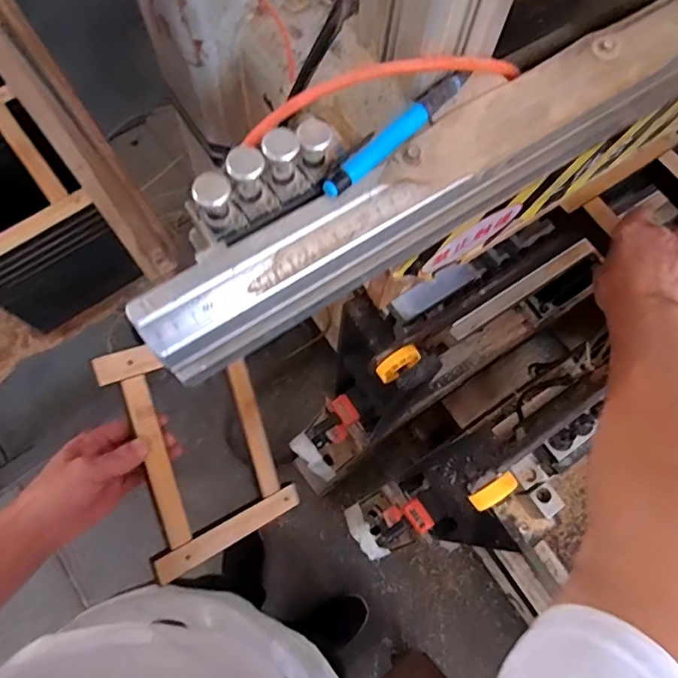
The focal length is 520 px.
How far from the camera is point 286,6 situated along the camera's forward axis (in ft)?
2.823

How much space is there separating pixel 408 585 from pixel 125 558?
75.6 centimetres

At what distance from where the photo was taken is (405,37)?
0.290 metres

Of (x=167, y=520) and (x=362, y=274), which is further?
(x=167, y=520)

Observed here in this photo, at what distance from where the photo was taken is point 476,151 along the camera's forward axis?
310 mm

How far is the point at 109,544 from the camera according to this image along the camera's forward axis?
4.560 feet

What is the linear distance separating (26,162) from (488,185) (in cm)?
79.2

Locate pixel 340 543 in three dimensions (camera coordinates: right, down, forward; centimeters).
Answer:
(0.3, 56.0, 143.7)

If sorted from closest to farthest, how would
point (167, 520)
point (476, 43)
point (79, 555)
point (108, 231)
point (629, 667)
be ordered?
point (629, 667) < point (476, 43) < point (167, 520) < point (108, 231) < point (79, 555)

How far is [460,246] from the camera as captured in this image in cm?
43.9

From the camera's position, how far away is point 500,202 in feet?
1.318

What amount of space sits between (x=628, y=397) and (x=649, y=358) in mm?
37

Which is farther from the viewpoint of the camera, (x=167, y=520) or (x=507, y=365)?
(x=507, y=365)

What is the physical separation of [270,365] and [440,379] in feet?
2.153

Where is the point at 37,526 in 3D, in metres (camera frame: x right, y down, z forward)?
(-0.261, 0.162, 0.453)

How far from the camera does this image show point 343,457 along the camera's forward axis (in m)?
1.290

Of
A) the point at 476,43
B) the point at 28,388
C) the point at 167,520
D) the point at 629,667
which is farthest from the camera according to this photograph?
the point at 28,388

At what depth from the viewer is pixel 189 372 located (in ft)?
1.060

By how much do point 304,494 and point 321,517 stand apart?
0.276 ft

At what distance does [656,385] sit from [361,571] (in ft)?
3.976

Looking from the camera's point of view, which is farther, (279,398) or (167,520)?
(279,398)

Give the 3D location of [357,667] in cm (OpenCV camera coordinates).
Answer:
(4.7, 84.5, 134.7)

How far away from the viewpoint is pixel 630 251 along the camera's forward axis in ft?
1.574
